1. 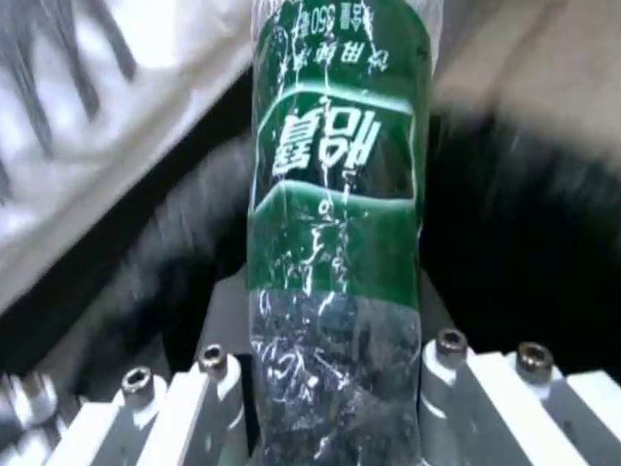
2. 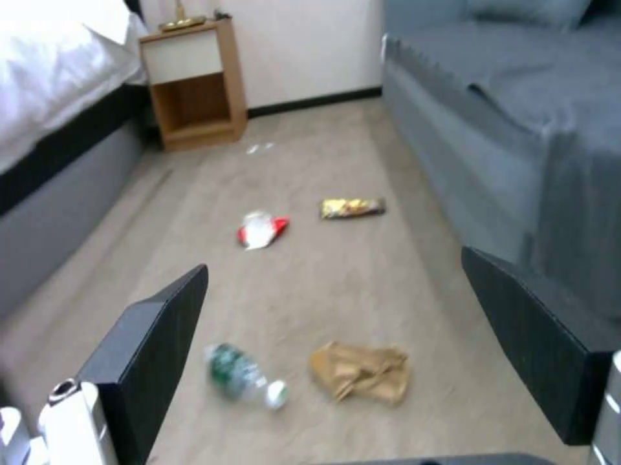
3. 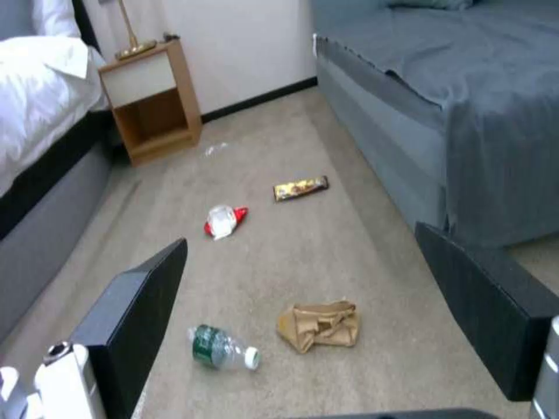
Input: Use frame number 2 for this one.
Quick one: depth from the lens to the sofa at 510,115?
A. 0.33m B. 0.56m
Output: B
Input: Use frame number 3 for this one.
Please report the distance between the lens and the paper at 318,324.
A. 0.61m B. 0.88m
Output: A
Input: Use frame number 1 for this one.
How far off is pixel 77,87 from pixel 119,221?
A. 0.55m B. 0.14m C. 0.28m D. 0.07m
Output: B
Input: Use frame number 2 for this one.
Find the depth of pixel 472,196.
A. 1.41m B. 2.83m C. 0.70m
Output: C
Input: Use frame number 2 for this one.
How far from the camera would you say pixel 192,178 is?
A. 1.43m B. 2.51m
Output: A
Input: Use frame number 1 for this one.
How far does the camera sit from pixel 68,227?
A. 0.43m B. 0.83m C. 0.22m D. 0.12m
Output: A
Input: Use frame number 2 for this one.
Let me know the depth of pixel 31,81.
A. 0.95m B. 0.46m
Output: A
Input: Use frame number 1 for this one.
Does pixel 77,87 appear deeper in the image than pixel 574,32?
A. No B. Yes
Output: A
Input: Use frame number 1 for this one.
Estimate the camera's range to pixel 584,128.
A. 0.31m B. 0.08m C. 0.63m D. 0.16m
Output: C
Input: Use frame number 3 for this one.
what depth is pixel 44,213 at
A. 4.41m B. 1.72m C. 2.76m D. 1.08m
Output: D
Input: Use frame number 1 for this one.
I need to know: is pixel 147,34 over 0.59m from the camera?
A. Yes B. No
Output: B
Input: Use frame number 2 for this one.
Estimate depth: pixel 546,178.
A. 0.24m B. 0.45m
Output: B
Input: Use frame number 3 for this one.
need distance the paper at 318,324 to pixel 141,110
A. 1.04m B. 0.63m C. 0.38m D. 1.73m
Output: D
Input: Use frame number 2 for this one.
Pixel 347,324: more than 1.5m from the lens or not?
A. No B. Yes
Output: A
